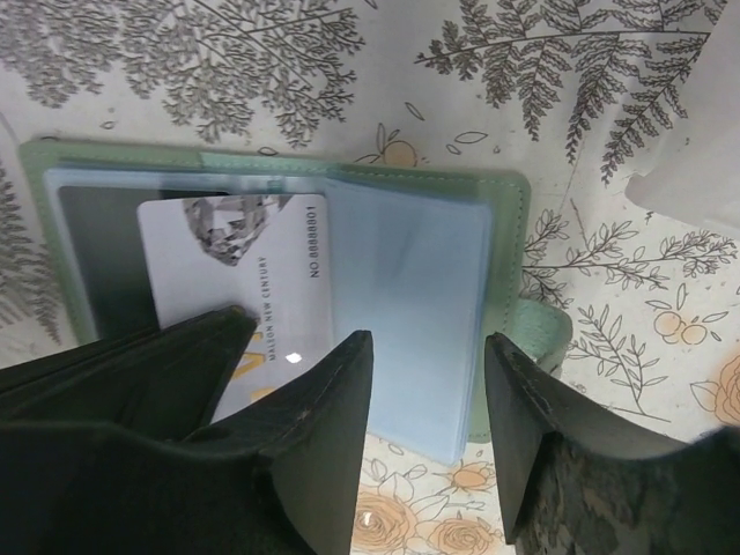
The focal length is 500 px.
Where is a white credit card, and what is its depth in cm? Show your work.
Pixel: (232, 248)
Edge pixels: (157, 312), (331, 299)
Size in the image = √((331 − 157)² + (312 − 299)²) = 174 px
Physical size ≈ 5.3 cm
Depth = focal length × physical size ÷ size in the image = 500 × 5.3 ÷ 174 = 15.2 cm
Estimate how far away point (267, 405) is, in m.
0.090
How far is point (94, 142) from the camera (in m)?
0.155
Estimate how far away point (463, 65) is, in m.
0.138
